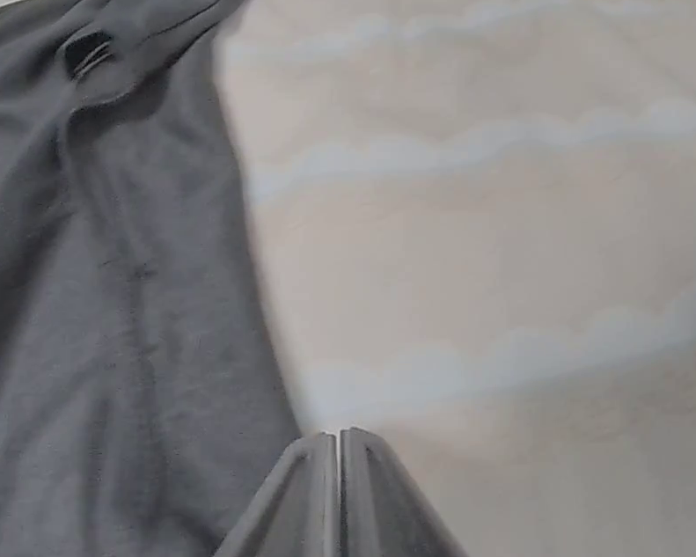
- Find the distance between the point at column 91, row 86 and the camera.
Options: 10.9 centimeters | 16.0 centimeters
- 16.0 centimeters
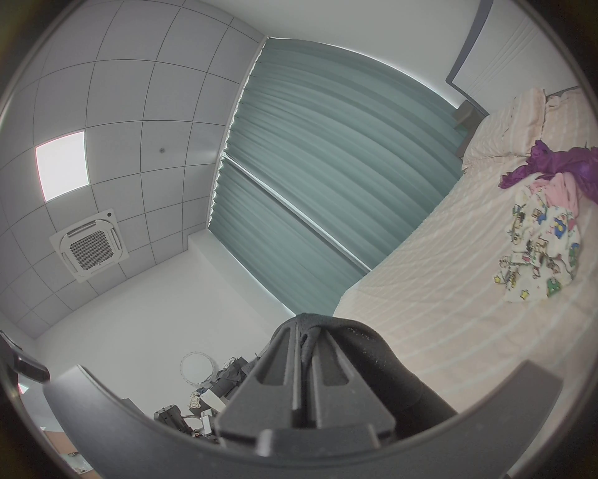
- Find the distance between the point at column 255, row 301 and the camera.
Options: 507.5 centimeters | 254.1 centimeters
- 254.1 centimeters
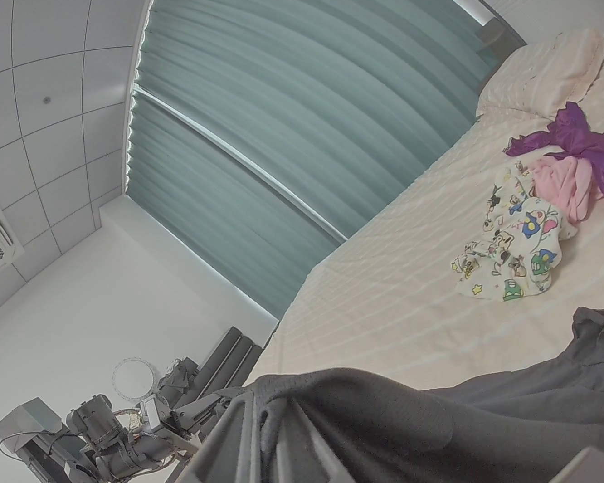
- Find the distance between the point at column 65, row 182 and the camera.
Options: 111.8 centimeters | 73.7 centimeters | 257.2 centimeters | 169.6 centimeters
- 169.6 centimeters
